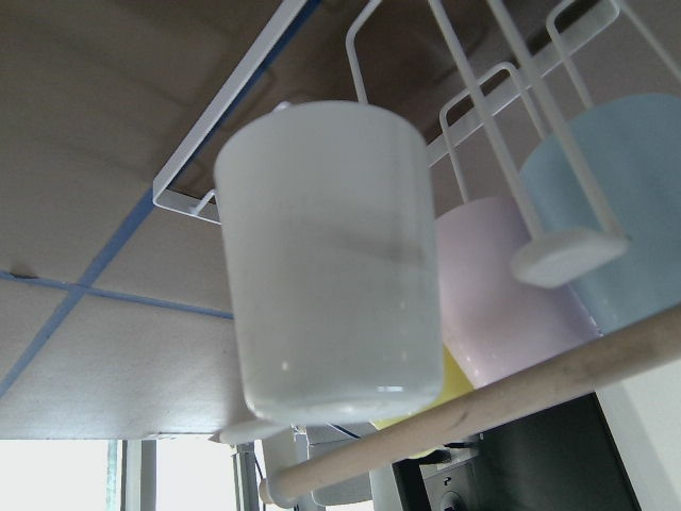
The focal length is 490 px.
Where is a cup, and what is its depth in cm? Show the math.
Pixel: (325, 201)
Edges: (313, 103), (350, 422)
Size in the image = sqrt((350 - 313)^2 + (422 - 103)^2) = 321 px
Physical size: about 9.5 cm
Depth = focal length * physical size / size in the image = 490 * 9.5 / 321 = 14.5 cm
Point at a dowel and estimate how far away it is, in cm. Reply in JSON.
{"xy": [646, 345], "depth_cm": 11.9}
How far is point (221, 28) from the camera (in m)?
0.224
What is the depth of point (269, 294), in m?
0.141
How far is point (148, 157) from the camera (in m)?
0.279
